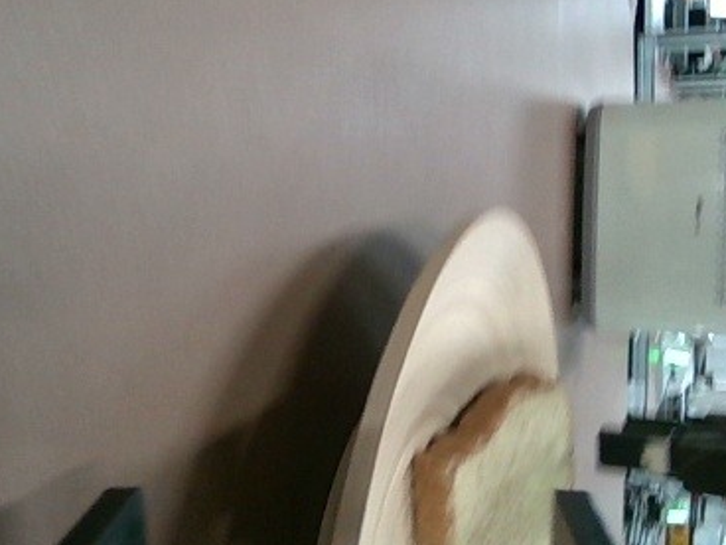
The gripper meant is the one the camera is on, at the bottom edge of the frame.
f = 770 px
Tell me whether the jaws would still fall short of the bread once pushed 300 millimeters along their axis.
no
What is the lateral distance, with direction, from the gripper tips to the bread? (Unit: mm) Answer in a sentence.
The left/right displacement of the bread relative to the tool tip is 49 millimeters to the right.
